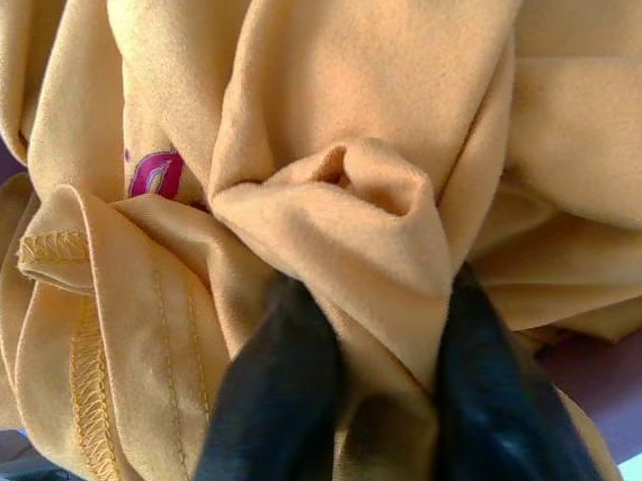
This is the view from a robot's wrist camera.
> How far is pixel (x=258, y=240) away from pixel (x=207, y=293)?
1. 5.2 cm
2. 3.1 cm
2. 3.1 cm
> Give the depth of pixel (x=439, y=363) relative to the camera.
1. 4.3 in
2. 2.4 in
2. 2.4 in
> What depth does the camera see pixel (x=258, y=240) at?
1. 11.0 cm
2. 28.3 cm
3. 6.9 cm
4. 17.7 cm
3. 6.9 cm
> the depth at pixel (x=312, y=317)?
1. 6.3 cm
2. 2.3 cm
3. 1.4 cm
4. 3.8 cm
1. 6.3 cm
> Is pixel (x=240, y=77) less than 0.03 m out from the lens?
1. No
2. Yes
1. No
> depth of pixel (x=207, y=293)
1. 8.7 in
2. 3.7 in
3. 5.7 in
2. 3.7 in
